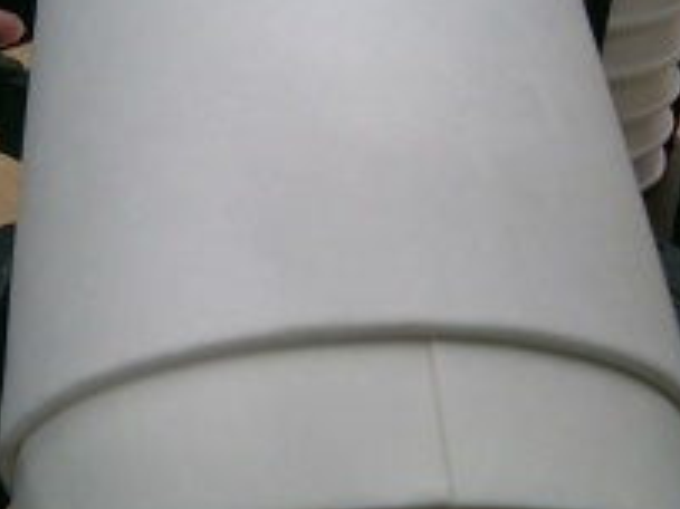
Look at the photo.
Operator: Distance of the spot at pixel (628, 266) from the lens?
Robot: approximately 0.065m
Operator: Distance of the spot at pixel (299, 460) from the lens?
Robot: approximately 0.049m
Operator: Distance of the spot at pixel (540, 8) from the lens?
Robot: approximately 0.071m
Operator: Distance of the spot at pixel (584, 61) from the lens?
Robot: approximately 0.073m
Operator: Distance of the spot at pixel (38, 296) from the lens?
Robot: approximately 0.061m
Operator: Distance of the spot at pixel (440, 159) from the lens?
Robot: approximately 0.058m
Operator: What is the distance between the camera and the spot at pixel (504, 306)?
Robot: approximately 0.055m
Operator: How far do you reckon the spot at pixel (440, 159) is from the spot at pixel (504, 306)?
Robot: approximately 0.012m
